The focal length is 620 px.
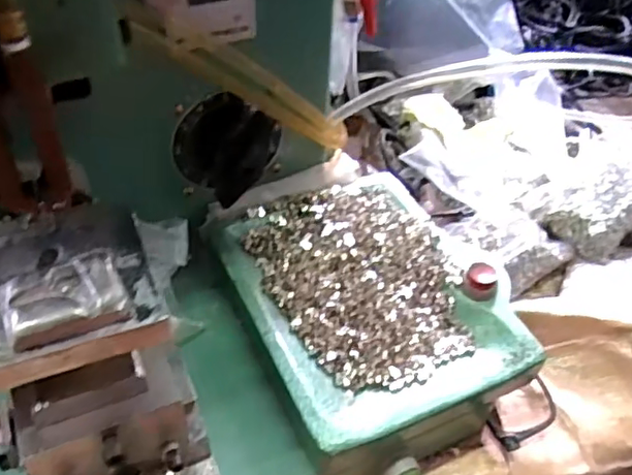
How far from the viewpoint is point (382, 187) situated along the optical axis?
0.48 metres

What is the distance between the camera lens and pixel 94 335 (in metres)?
0.24

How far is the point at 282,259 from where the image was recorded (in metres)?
0.42

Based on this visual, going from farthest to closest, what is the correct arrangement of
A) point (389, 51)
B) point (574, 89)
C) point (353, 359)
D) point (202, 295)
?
point (574, 89)
point (389, 51)
point (202, 295)
point (353, 359)

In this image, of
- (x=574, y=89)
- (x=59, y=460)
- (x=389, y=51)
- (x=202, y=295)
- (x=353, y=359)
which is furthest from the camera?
(x=574, y=89)

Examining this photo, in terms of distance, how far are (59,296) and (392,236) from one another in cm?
24.0

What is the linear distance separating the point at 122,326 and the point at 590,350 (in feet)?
1.10

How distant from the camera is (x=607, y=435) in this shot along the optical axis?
16.16 inches

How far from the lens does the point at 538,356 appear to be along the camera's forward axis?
363 millimetres

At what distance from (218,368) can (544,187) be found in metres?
0.33

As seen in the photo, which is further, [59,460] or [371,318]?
[371,318]

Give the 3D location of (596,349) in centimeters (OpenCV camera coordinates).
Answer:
(19.8, 7.9, 43.7)

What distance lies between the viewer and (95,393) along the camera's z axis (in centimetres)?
28.0

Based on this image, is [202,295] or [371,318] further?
[202,295]

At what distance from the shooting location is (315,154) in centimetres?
47.2

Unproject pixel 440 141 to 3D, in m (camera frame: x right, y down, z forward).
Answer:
(0.107, -0.082, 0.535)

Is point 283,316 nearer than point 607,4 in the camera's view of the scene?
Yes

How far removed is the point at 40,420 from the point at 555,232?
418 mm

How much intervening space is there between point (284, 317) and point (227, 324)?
0.172ft

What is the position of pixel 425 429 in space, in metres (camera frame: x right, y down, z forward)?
(0.066, 0.115, 0.372)

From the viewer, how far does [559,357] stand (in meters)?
0.45

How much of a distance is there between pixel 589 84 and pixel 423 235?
42.7 cm

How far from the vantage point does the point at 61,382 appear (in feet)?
0.90
